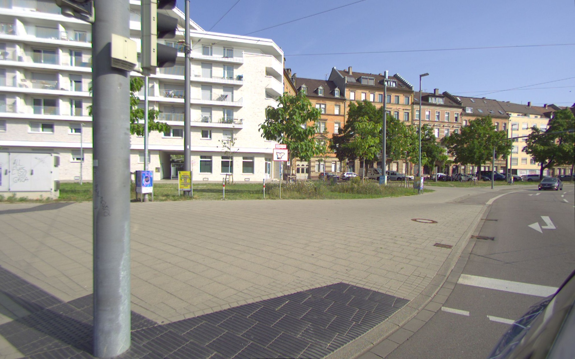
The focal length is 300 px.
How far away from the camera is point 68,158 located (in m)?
35.1

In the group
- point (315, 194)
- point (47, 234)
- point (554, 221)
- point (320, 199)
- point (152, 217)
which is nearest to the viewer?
point (47, 234)

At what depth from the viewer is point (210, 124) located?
3777 centimetres

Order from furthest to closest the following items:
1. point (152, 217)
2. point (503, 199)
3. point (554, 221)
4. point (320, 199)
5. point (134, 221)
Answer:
point (503, 199)
point (320, 199)
point (554, 221)
point (152, 217)
point (134, 221)

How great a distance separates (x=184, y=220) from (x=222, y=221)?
105 centimetres

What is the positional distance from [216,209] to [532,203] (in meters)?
16.9

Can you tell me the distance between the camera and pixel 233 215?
29.6 ft

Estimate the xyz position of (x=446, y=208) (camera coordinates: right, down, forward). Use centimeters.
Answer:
(685, 132, 1253)

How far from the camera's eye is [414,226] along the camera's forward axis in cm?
825

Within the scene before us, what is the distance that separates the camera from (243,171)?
1586 inches

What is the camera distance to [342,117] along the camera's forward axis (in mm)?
59414

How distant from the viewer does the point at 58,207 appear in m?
10.1

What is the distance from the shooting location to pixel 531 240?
23.3 feet

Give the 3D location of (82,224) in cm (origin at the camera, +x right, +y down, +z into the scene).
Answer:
(-493, 115, 728)

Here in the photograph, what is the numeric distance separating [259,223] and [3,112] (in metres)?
39.8

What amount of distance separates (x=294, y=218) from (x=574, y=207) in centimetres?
1456

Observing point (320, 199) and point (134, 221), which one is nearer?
point (134, 221)

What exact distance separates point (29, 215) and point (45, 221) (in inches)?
57.9

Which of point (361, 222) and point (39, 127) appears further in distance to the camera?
point (39, 127)

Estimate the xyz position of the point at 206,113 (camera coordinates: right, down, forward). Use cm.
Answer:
(-999, -779, 3844)

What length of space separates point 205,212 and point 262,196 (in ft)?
16.5

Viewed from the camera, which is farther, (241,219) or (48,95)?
(48,95)

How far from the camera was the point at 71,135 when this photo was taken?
34.7 meters
